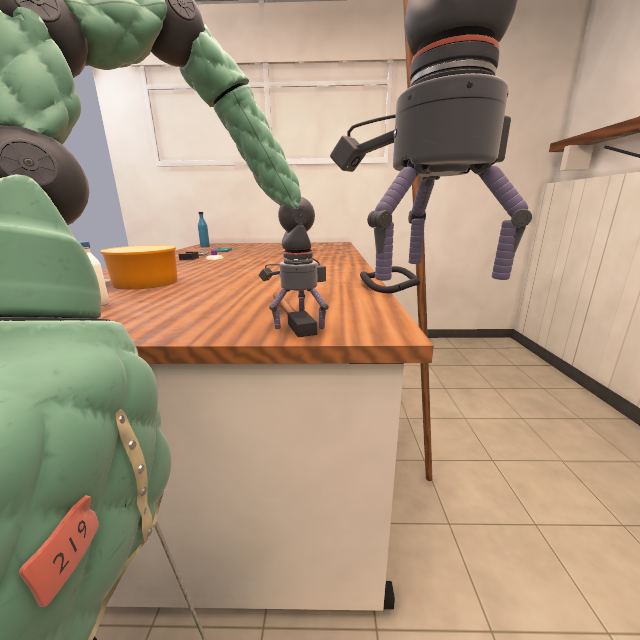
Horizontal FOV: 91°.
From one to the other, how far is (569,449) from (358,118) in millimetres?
2541

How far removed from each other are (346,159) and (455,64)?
11.0cm

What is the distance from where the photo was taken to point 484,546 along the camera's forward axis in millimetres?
1135

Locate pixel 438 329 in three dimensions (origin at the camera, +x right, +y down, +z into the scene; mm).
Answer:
(1117, 90, 2962)

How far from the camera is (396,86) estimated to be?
234.0 centimetres

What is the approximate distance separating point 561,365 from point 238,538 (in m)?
2.52

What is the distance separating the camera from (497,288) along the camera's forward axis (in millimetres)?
2824

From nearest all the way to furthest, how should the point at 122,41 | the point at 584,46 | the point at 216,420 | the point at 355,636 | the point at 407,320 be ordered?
the point at 122,41 < the point at 216,420 < the point at 407,320 < the point at 355,636 < the point at 584,46

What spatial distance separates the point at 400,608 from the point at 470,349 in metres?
2.16

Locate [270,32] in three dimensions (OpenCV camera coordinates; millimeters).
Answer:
(-351, -2036, 2224)

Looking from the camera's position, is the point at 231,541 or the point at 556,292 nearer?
the point at 231,541

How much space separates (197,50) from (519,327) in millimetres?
3138

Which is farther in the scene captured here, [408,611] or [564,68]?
[564,68]

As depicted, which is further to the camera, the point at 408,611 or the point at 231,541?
the point at 408,611

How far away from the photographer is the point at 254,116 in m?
0.55

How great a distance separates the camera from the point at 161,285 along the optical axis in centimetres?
114.0

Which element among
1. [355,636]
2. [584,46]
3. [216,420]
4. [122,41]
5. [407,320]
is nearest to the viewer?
[122,41]

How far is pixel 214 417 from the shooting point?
70.5 centimetres

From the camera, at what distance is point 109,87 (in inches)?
93.57

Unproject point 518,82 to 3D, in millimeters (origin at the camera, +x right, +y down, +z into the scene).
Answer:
(1465, -1753, 2318)

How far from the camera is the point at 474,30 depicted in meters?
0.22

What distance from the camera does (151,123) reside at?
2.44 metres

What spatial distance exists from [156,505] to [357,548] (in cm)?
63.1
